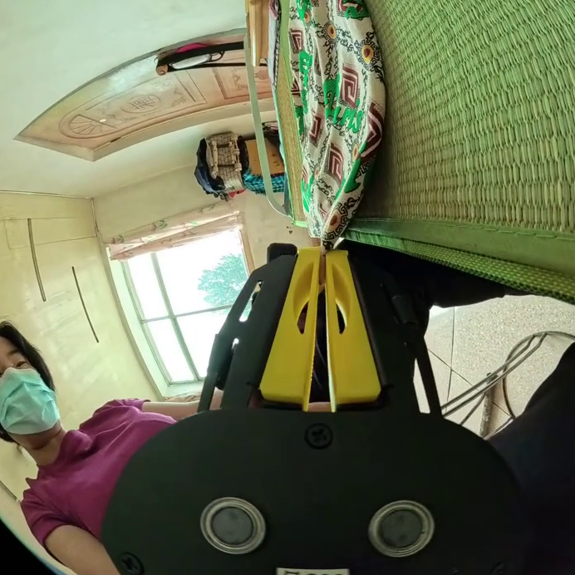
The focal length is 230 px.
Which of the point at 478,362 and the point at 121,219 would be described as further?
the point at 121,219

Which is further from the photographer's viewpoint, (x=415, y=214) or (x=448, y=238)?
(x=415, y=214)

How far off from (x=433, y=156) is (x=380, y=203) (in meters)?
0.09

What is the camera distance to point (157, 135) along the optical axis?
1.81 meters

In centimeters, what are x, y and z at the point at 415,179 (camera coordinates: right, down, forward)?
(9.6, -8.1, 14.6)

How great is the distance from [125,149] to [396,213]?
2803 millimetres

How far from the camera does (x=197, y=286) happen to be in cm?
369.9

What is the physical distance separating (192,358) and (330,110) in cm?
468.6

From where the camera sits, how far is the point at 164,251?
11.501ft

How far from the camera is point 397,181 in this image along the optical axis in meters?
0.17

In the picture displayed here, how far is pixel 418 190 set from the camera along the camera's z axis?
14.6 cm

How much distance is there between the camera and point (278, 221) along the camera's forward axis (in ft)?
10.84

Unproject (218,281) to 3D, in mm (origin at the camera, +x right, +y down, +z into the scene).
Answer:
(-1102, -85, 3671)

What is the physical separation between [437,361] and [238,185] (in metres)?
2.64

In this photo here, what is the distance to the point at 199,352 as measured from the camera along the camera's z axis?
4180 mm

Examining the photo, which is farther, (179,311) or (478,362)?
(179,311)

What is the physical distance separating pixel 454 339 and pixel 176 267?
377.0 centimetres

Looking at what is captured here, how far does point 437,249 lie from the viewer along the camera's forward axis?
0.14 metres

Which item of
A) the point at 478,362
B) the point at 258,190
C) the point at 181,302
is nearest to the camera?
the point at 478,362

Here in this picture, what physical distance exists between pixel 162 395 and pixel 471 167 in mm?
5281

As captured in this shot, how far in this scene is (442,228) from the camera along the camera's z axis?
12.6cm

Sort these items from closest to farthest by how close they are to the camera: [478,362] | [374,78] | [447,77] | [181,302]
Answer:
[447,77] → [374,78] → [478,362] → [181,302]

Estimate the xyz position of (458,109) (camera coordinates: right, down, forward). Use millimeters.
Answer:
(96, -100, 83)
